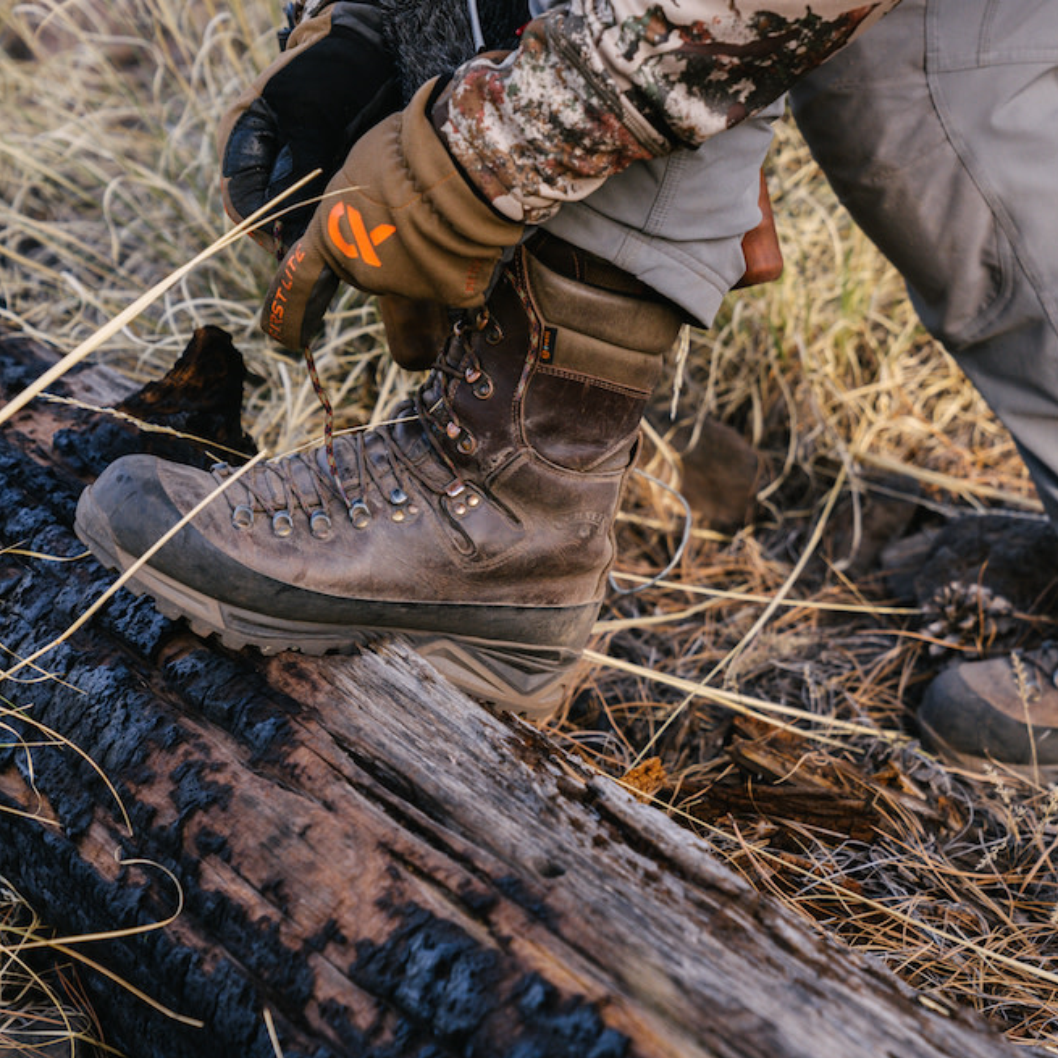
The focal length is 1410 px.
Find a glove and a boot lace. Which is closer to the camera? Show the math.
Glove: at (393, 230), depth ≈ 74.8 cm
Boot lace: at (367, 453), depth ≈ 86.9 cm
Depths: 74.8 < 86.9
Closer: glove
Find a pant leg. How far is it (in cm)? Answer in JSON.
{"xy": [677, 218], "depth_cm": 76.4}
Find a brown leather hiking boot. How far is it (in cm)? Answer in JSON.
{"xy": [425, 499], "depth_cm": 86.0}
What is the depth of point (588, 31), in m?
0.690
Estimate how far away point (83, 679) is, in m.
0.798
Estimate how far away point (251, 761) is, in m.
0.760
